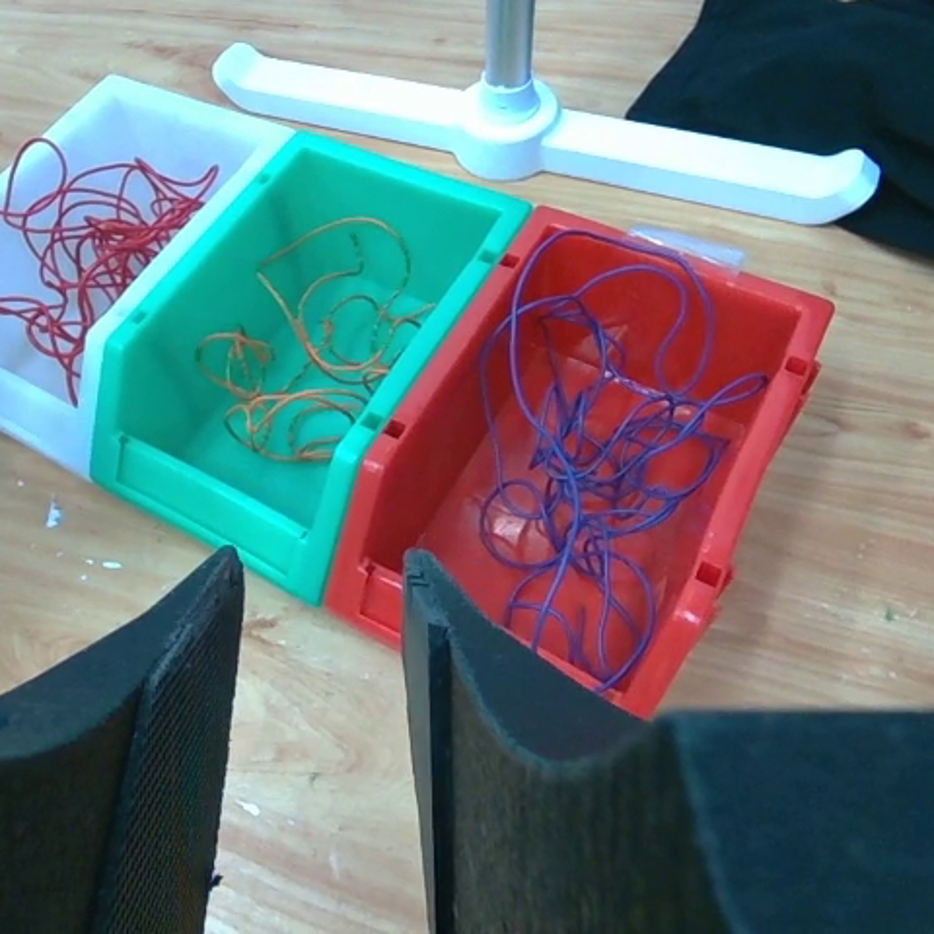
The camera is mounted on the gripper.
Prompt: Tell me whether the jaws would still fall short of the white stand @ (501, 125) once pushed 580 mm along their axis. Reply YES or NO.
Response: NO.

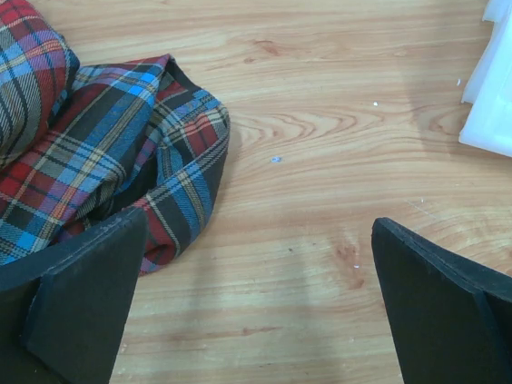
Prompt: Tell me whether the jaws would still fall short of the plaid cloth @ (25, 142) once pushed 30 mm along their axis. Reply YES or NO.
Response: YES.

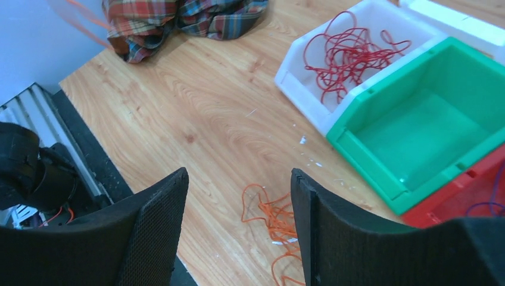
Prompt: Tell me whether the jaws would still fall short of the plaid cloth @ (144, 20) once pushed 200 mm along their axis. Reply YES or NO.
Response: YES.

